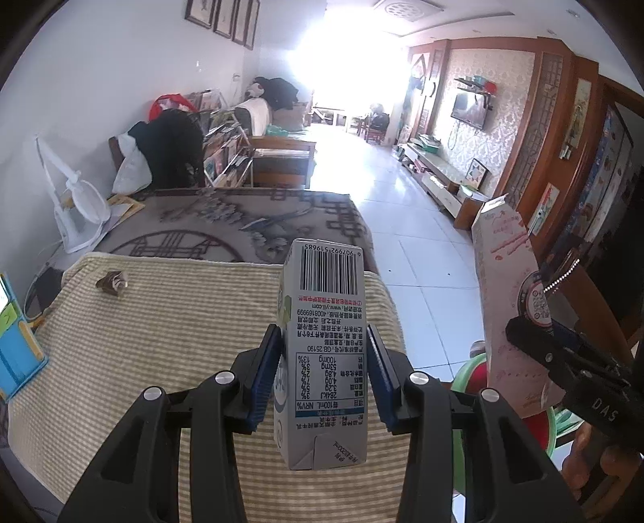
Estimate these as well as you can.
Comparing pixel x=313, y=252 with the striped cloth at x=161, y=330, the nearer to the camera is pixel x=313, y=252.
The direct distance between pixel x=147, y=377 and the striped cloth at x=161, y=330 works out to 0.087 meters.
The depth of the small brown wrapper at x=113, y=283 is 0.344 meters.
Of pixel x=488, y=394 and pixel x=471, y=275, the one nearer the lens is pixel x=488, y=394.
